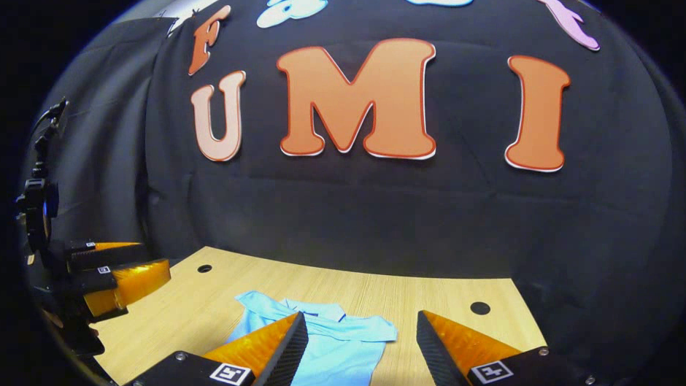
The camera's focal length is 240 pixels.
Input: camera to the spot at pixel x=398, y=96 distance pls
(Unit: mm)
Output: 430mm
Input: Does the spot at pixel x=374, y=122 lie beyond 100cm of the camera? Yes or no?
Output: No
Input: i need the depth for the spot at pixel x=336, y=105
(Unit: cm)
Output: 47.8cm
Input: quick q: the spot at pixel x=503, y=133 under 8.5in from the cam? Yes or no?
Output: No
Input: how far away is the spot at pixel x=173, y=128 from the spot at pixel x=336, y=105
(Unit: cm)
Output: 57.6cm
